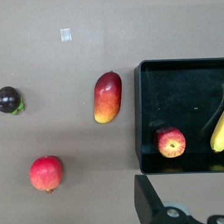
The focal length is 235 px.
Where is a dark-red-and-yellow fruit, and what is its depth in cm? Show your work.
Location: (107, 97)
Endpoints: (107, 123), (108, 72)
Size in the image = √((108 - 107)² + (123 - 72)²) = 51 px
True size ≈ 11.7 cm
Distance from the camera = focal length × true size / size in the image = 235 × 11.7 / 51 = 53.9 cm
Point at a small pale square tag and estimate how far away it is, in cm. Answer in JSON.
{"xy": [66, 34], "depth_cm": 57.1}
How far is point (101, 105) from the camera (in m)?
0.53
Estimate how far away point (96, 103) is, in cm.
54.1
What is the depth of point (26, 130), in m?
0.59
